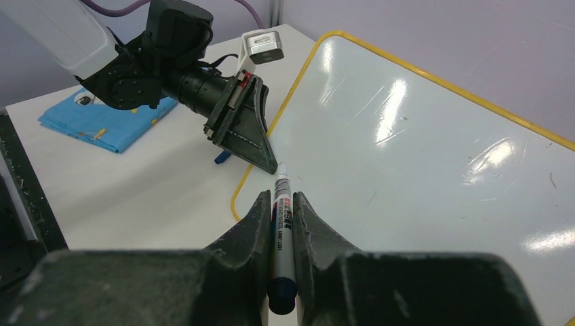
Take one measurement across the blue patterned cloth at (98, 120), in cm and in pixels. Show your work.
True size ≈ 19.7 cm
Endpoints: (43, 114), (150, 126)
Apparent size = √((150 - 43)² + (126 - 114)²) = 108 px
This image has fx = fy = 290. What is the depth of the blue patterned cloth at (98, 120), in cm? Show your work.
Distance = focal length · true size / apparent size = 290 · 19.7 / 108 = 52.9 cm
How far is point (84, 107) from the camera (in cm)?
55.3
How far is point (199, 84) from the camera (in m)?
0.37
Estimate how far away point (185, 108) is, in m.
0.59
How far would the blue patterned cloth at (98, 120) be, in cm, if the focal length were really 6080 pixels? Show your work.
Distance = focal length · true size / apparent size = 6080 · 19.7 / 108 = 1109.0 cm
